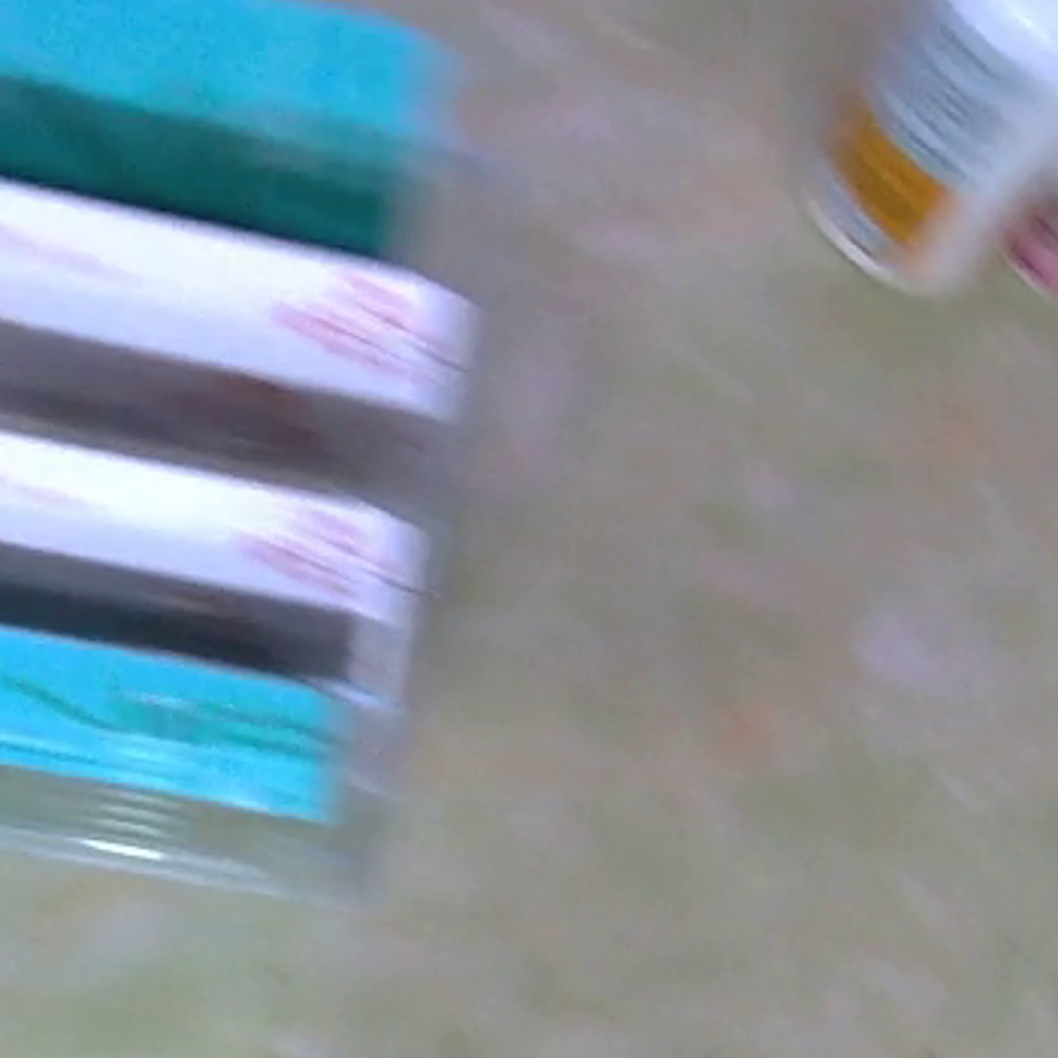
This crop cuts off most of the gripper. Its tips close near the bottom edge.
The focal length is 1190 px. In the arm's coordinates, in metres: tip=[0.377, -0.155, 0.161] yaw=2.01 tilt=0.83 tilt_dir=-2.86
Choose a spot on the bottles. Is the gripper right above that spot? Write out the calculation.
Bottles: at (1011, 95)
Spot straight below the gripper: (444, 1030)
Error right in the image ≈ 0.099 m
Error up in the image ≈ 0.178 m
Image right, in the arm's axes = (cos(yaw), sin(yaw)) = (cos(2.01), sin(2.01)) = (-0.425, 0.905)
Image up, in the arm's axes = (-sin(yaw), cos(yaw)) = (-0.905, -0.425)
Move = error right × image right + error up × image up = 0.099 × (-0.425, 0.905) + 0.178 × (-0.905, -0.425) = (-0.203, 0.014) m
Target = tip + move = (0.377, -0.155) + (-0.203, 0.014) = (0.174, -0.141) m
Distance to move = √((-0.203)² + 0.014²) = 0.203 m
Lined up (within 0.02 m)? 0.203 ≥ 0.02, so no
